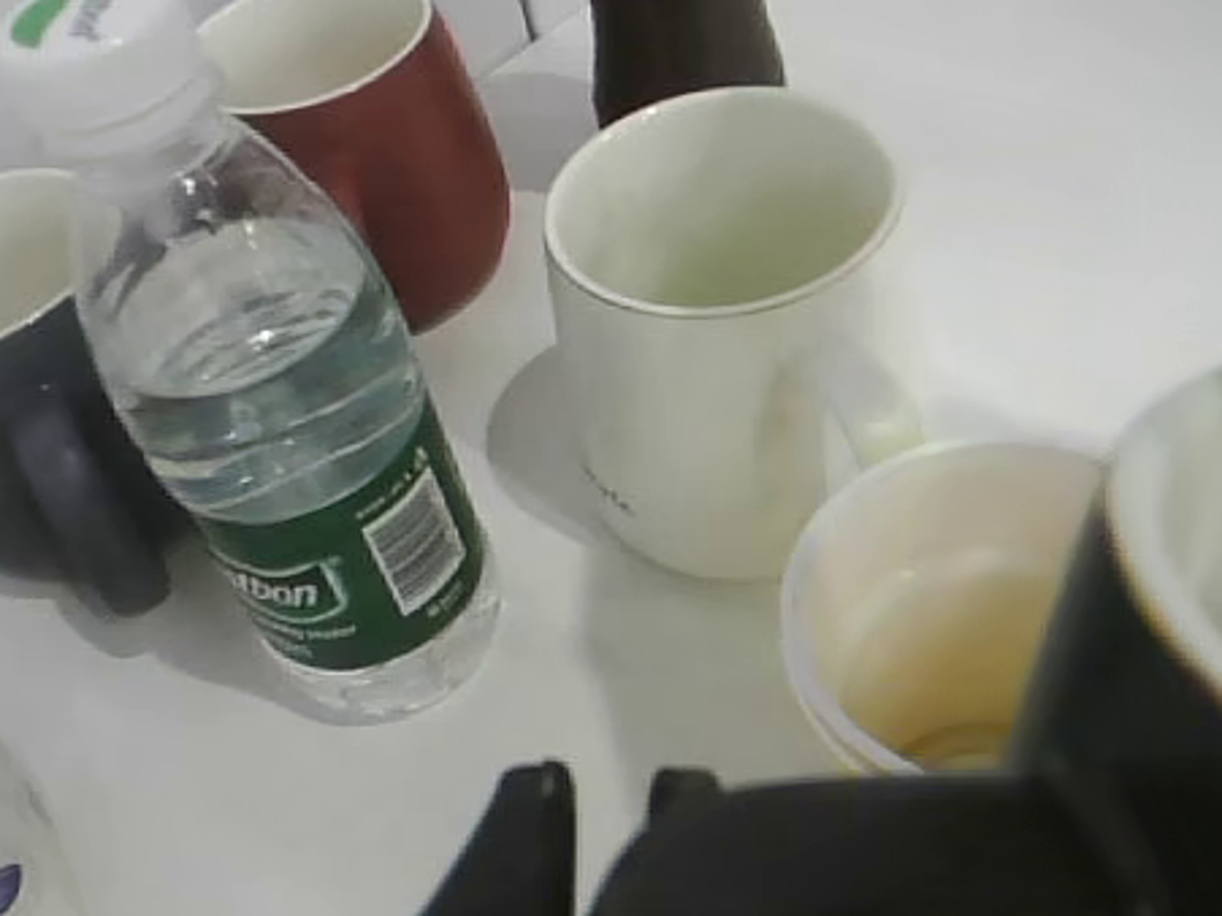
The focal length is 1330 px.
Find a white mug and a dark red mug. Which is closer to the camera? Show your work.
White mug: at (730, 313), depth ~ 26.7 cm
Dark red mug: at (361, 120), depth ~ 36.2 cm
Comparison: 26.7 < 36.2
Closer to the camera: white mug
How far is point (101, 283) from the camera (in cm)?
23.8
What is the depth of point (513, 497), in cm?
36.2
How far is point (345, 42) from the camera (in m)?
0.400
